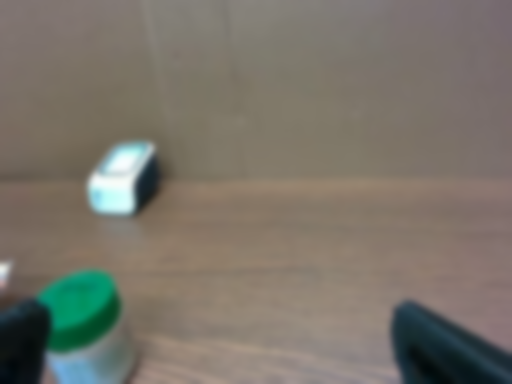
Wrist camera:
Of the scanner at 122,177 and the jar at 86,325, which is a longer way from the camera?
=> the scanner
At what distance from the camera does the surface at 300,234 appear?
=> 47.2 cm
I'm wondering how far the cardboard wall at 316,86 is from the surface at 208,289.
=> 36.7 cm
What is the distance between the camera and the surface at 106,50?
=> 61.3 cm
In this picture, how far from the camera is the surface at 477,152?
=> 56.2 cm
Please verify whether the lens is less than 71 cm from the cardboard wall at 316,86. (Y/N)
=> Y
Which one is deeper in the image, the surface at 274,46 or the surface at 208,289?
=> the surface at 274,46
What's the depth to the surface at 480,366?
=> 6.6 cm
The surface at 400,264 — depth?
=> 39.9 cm
